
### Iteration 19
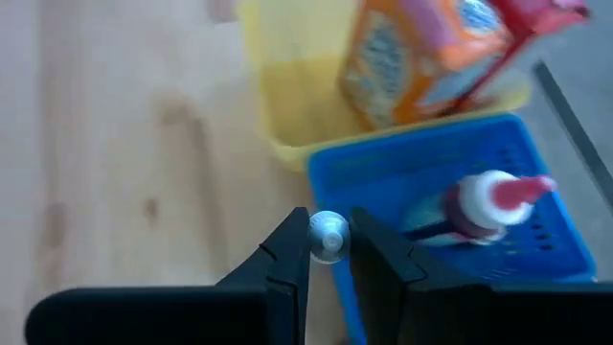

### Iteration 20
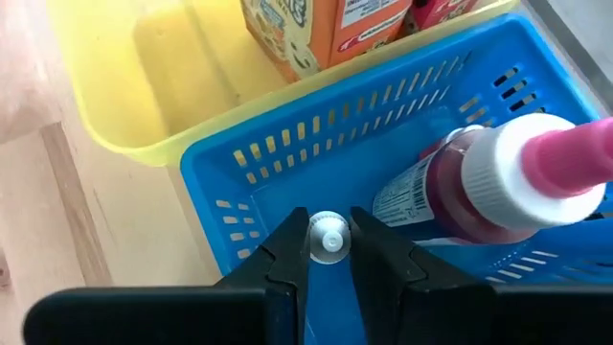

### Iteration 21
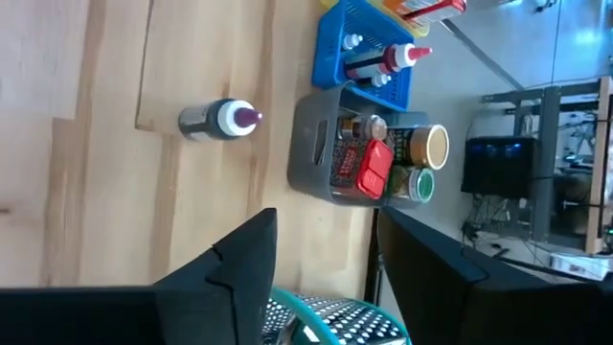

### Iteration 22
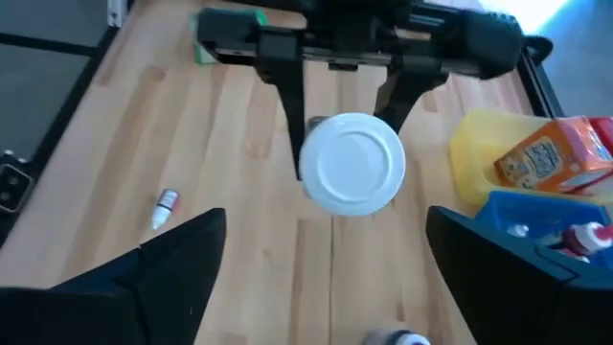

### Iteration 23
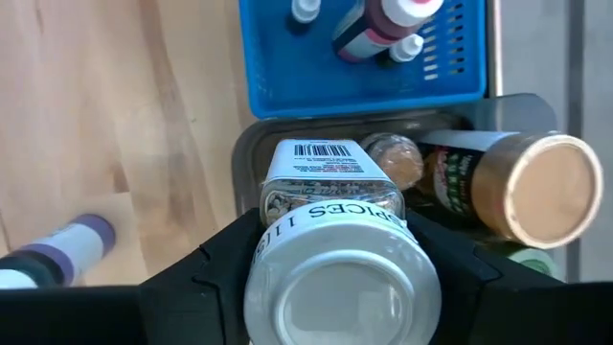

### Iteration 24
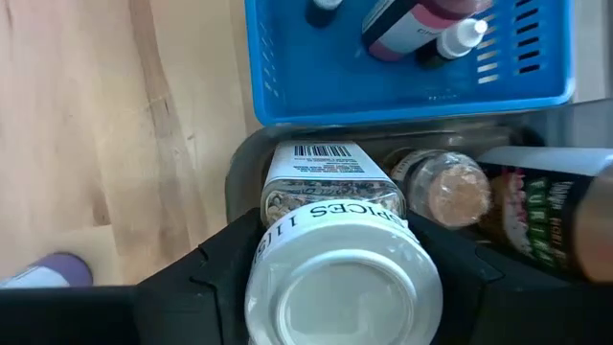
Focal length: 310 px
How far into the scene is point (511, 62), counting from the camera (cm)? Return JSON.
{"answer_cm": 17.4}
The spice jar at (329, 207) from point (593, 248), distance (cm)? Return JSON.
{"answer_cm": 10.6}
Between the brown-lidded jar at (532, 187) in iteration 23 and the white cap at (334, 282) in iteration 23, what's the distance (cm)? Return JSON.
{"answer_cm": 13.7}
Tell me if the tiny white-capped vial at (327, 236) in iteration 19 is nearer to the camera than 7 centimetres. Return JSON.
{"answer": false}
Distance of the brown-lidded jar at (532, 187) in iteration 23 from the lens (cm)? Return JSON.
{"answer_cm": 15.2}
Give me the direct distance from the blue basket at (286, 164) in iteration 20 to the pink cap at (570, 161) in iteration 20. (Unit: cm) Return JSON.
{"answer_cm": 11.2}
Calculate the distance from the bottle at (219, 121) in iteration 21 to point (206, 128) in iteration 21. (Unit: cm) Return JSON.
{"answer_cm": 2.0}
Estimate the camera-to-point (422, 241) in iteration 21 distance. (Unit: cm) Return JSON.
{"answer_cm": 7.8}
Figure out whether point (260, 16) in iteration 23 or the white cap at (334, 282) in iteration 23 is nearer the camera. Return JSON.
{"answer": "white cap at (334, 282) in iteration 23"}
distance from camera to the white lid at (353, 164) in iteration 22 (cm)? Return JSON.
{"answer_cm": 13.0}
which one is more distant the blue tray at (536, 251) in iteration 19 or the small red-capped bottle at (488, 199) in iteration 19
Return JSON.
{"answer": "blue tray"}
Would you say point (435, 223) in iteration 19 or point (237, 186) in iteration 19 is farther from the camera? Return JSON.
{"answer": "point (237, 186) in iteration 19"}
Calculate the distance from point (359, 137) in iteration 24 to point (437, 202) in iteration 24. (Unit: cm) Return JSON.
{"answer_cm": 7.0}
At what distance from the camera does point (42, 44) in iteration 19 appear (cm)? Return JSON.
{"answer_cm": 27.1}
